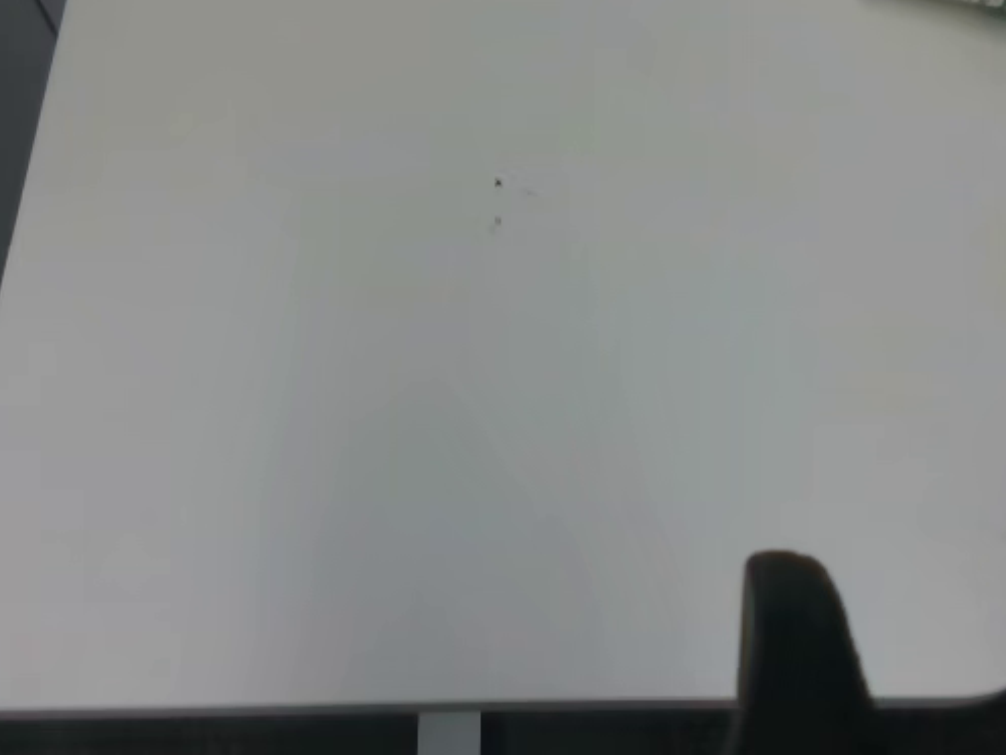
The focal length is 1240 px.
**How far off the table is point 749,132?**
about 0.0 centimetres

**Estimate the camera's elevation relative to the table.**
about 47.0 centimetres

